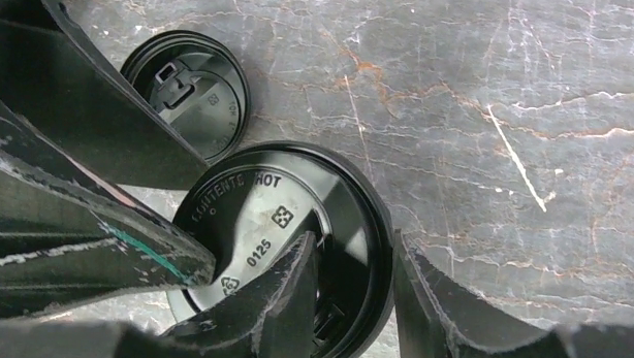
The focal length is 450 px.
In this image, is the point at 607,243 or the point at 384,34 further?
the point at 384,34

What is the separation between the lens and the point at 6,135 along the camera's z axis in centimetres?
10.9

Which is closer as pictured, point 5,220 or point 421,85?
point 5,220

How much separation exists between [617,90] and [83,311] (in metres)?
0.369

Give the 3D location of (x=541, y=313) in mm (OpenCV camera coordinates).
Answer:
(126, 75, 236)

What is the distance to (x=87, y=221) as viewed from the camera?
0.424 feet

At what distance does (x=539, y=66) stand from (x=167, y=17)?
0.817 ft

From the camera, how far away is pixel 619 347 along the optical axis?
3.1 cm

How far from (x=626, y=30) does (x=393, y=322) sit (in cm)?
21.5

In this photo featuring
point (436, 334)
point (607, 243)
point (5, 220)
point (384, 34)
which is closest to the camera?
point (436, 334)

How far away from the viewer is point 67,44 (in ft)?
0.524

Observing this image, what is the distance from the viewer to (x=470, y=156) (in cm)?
25.6

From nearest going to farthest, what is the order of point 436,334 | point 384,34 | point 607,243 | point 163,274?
point 436,334
point 163,274
point 607,243
point 384,34

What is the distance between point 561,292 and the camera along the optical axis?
0.234 metres

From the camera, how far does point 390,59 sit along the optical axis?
10.88 inches

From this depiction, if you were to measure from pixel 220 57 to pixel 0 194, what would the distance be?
201mm

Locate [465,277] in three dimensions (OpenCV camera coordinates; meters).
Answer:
(0.086, 0.057, 0.250)

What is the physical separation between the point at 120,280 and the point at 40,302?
21 mm

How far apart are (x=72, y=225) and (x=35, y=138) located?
0.084ft

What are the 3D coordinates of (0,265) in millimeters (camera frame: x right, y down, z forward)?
(-85, 24, 128)

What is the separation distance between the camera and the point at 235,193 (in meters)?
0.165

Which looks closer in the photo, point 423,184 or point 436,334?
point 436,334

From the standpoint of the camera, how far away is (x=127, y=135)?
0.601 feet
